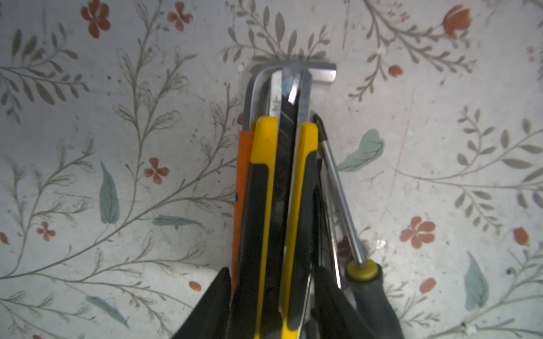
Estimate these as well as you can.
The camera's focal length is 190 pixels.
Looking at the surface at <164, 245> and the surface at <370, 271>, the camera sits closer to the surface at <370, 271>.
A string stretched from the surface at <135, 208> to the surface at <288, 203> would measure 92 millimetres.
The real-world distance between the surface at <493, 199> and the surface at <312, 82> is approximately 105 millimetres.
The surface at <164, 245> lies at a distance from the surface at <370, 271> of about 115 millimetres.
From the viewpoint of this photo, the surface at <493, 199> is 94 millimetres away.
